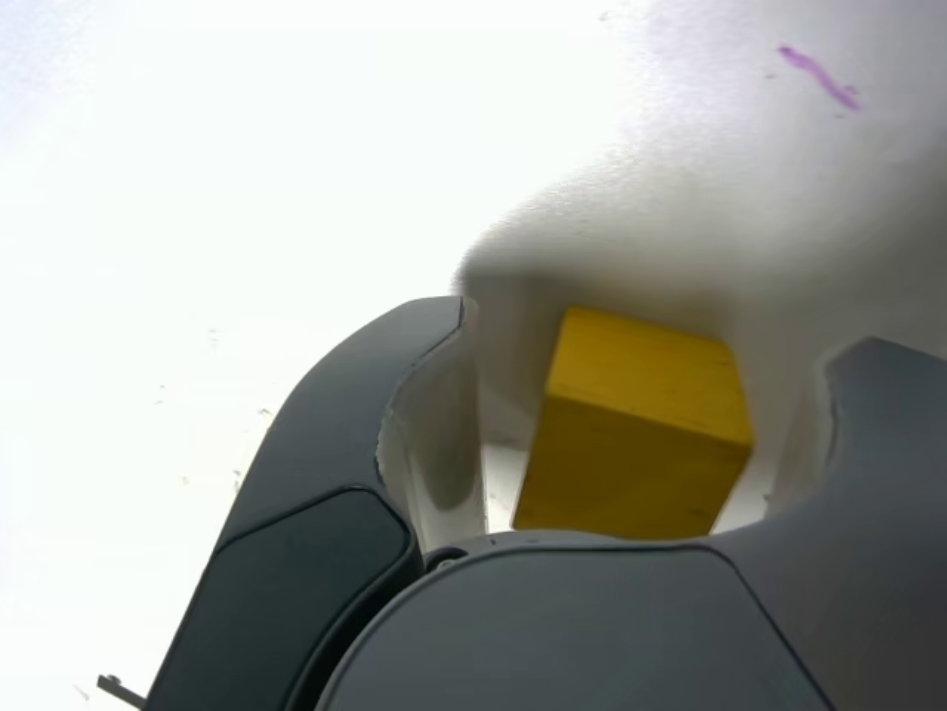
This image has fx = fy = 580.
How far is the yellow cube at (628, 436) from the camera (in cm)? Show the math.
Real size ≈ 4.0 cm
Endpoints: (540, 415), (746, 464)
Apparent size = √((746 - 540)² + (464 - 415)²) = 212 px
Distance = focal length · real size / apparent size = 580 · 4.0 / 212 = 10.9 cm
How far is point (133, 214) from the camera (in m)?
0.166
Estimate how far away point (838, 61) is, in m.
0.106
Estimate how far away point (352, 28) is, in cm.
12.5
